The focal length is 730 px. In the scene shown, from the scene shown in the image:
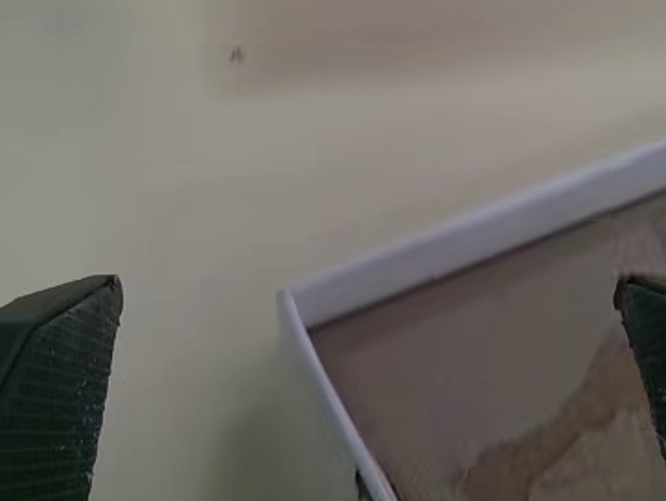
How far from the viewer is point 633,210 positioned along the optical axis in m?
0.162

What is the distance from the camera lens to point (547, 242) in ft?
0.512

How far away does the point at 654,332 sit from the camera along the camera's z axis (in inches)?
3.70

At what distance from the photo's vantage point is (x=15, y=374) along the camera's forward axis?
0.067 m

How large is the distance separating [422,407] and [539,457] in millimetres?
22

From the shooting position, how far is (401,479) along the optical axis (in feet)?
0.413

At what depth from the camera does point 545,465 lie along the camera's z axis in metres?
0.129

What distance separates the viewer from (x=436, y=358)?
0.457ft

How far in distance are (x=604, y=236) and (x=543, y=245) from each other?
0.56 inches

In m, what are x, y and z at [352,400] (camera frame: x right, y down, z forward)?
(0.003, 0.027, 0.133)

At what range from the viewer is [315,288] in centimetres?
14.0

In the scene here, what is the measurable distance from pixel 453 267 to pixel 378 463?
0.147 ft

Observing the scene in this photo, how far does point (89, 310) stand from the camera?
0.291 ft

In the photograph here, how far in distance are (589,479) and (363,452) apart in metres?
0.041

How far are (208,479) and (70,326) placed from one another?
50 millimetres

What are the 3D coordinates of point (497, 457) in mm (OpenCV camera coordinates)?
(29, 37, 129)

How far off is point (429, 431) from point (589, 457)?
0.094ft

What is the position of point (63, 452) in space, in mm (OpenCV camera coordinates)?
(-29, 22, 77)
